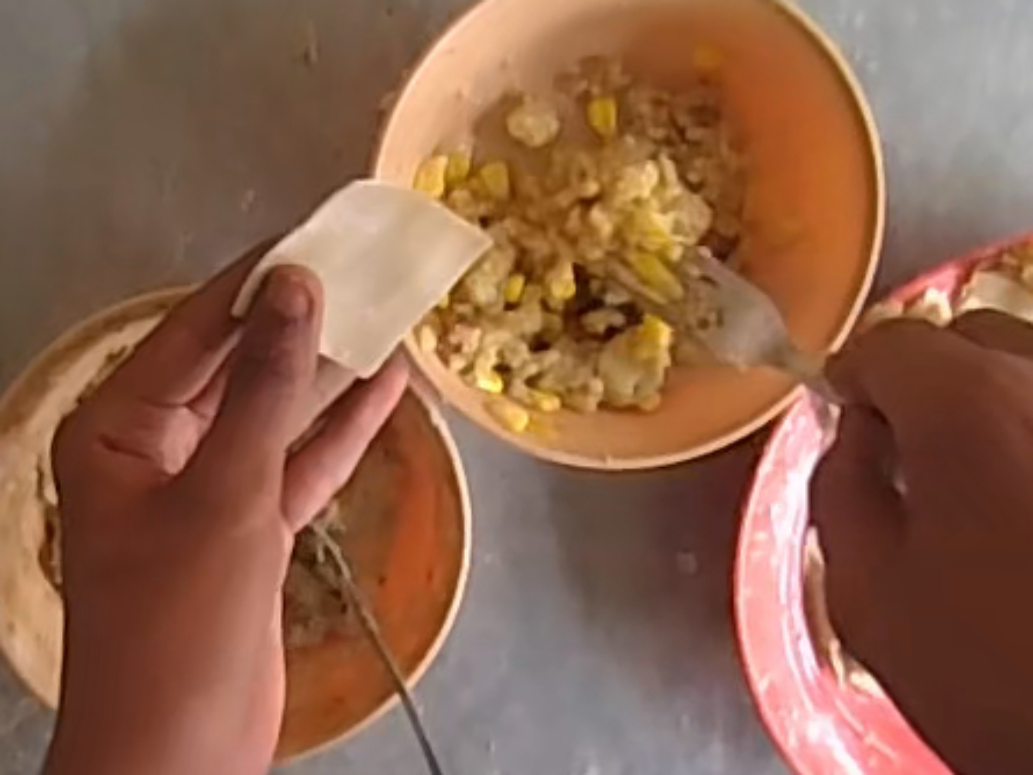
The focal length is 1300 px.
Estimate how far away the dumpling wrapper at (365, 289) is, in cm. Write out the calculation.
Edges: (454, 212), (319, 356)
Real size ≈ 5.0 cm
Apparent size = √((454 - 319)² + (356 - 212)²) = 197 px
Distance from the camera = focal length · real size / apparent size = 1300 · 5.0 / 197 = 33.0 cm
